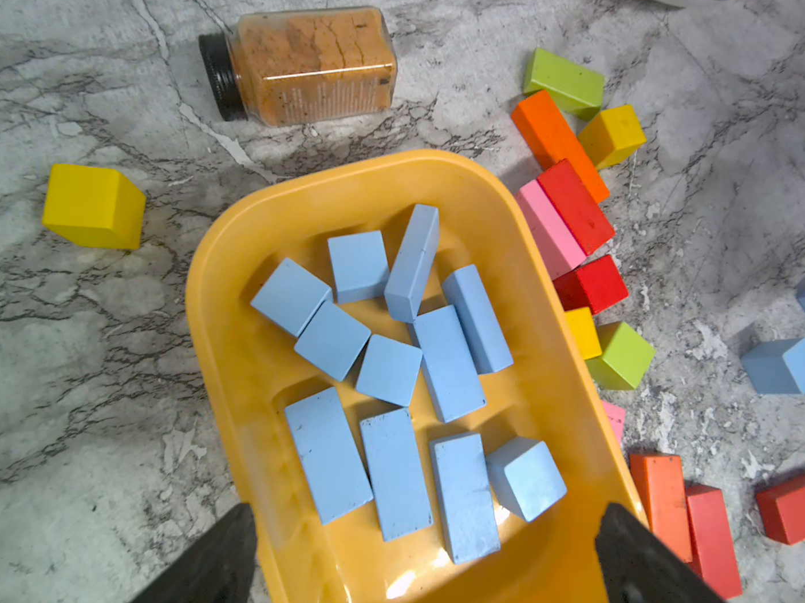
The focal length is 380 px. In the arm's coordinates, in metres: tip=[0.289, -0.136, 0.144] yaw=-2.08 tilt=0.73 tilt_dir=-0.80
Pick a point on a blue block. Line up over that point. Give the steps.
Blue block: pixel (323, 439)
Spot straight below the gripper: (367, 456)
Offset right in the image ≈ -0.023 m
Offset up in the image ≈ 0.009 m
Image right, in the arm's axes = (cos(yaw), sin(yaw)) = (cos(-2.08), sin(-2.08)) = (-0.487, -0.873)
Image up, in the arm's axes = (-sin(yaw), cos(yaw)) = (0.873, -0.487)
Move = offset right × image right + offset up × image up = -0.023 × (-0.487, -0.873) + 0.009 × (0.873, -0.487) = (0.019, 0.016) m
Goal = tip + move = (0.289, -0.136) + (0.019, 0.016) = (0.308, -0.120) m
Distance to move = √(0.019² + 0.016²) = 0.025 m
Lined up already (within 0.02 m)? 0.025 ≥ 0.02, so no
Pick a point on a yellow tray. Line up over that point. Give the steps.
Yellow tray: pixel (349, 585)
Spot straight below the gripper: (367, 456)
Offset right in the image ≈ -0.007 m
Offset up in the image ≈ -0.062 m
Image right, in the arm's axes = (cos(yaw), sin(yaw)) = (cos(-2.08), sin(-2.08)) = (-0.487, -0.873)
Image up, in the arm's axes = (-sin(yaw), cos(yaw)) = (0.873, -0.487)
Move = offset right × image right + offset up × image up = -0.007 × (-0.487, -0.873) + (-0.062) × (0.873, -0.487) = (-0.051, 0.036) m
Goal = tip + move = (0.289, -0.136) + (-0.051, 0.036) = (0.238, -0.100) m
Distance to move = √((-0.051)² + 0.036²) = 0.062 m
Lined up already (within 0.02 m)? 0.062 ≥ 0.02, so no
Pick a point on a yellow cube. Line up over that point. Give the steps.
Yellow cube: pixel (94, 210)
Spot straight below the gripper: (367, 456)
Offset right in the image ≈ -0.136 m
Offset up in the image ≈ 0.112 m
Image right, in the arm's axes = (cos(yaw), sin(yaw)) = (cos(-2.08), sin(-2.08)) = (-0.487, -0.873)
Image up, in the arm's axes = (-sin(yaw), cos(yaw)) = (0.873, -0.487)
Move = offset right × image right + offset up × image up = -0.136 × (-0.487, -0.873) + 0.112 × (0.873, -0.487) = (0.164, 0.064) m
Goal = tip + move = (0.289, -0.136) + (0.164, 0.064) = (0.453, -0.072) m
Distance to move = √(0.164² + 0.064²) = 0.176 m
Lined up already (within 0.02 m)? 0.176 ≥ 0.02, so no
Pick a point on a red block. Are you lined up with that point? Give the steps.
Red block: pixel (800, 506)
Spot straight below the gripper: (367, 456)
Offset right in the image ≈ 0.298 m
Offset up in the image ≈ -0.042 m
Image right, in the arm's axes = (cos(yaw), sin(yaw)) = (cos(-2.08), sin(-2.08)) = (-0.487, -0.873)
Image up, in the arm's axes = (-sin(yaw), cos(yaw)) = (0.873, -0.487)
Move = offset right × image right + offset up × image up = 0.298 × (-0.487, -0.873) + (-0.042) × (0.873, -0.487) = (-0.182, -0.240) m
Goal = tip + move = (0.289, -0.136) + (-0.182, -0.240) = (0.107, -0.376) m
Distance to move = √((-0.182)² + (-0.240)²) = 0.301 m
Lined up (within 0.02 m)? 0.301 ≥ 0.02, so no
